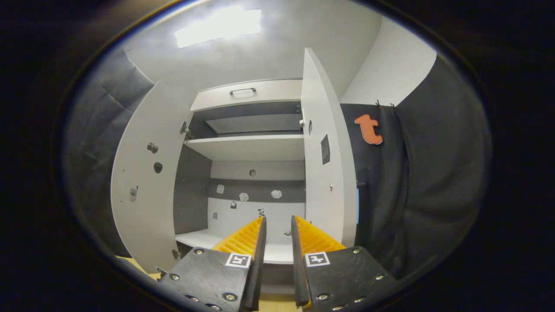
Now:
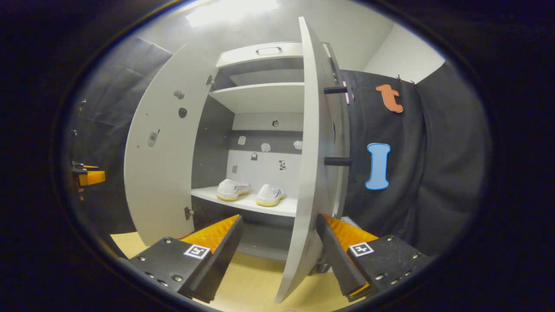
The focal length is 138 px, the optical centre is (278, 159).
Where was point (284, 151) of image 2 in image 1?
[262, 201]
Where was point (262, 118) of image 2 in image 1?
[239, 166]
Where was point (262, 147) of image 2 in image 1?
[240, 197]
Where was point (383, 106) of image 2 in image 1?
[362, 140]
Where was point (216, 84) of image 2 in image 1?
[190, 132]
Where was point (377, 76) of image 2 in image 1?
[355, 106]
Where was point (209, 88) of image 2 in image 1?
[184, 137]
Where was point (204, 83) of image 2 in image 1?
[178, 132]
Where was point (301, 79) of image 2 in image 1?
[278, 124]
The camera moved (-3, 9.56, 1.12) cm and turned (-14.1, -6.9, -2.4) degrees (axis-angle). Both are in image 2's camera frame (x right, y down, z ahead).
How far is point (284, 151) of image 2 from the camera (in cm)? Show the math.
In image 1: (262, 201)
Lens distortion: too large to triangulate
Depth ~ 63.5 cm
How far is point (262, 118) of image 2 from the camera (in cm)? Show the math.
In image 1: (239, 166)
Lens distortion: too large to triangulate
Depth ~ 66.7 cm
